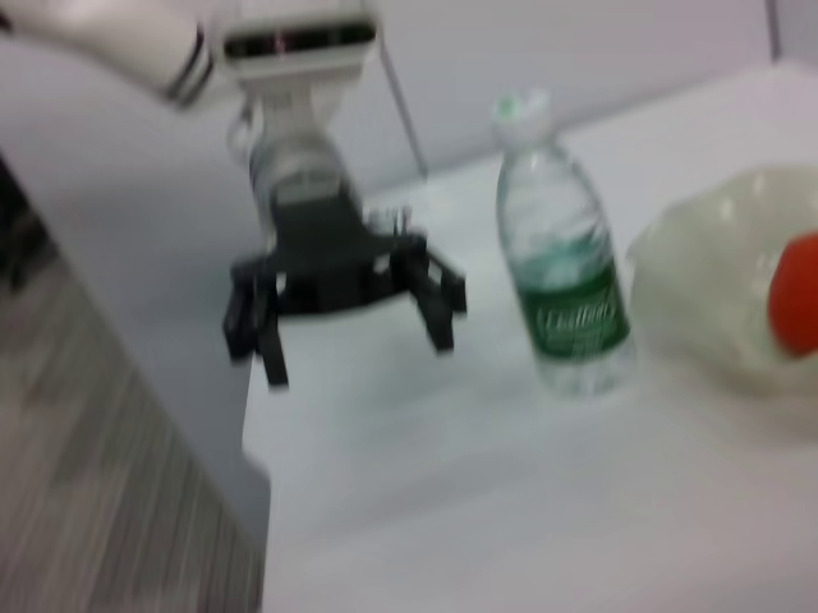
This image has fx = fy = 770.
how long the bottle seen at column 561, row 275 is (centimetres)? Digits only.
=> 18
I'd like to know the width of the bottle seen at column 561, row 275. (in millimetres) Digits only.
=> 58
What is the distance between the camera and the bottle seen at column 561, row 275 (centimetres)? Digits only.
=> 41
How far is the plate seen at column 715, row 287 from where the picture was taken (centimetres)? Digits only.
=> 49
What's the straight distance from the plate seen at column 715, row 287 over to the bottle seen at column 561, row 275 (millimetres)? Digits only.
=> 133
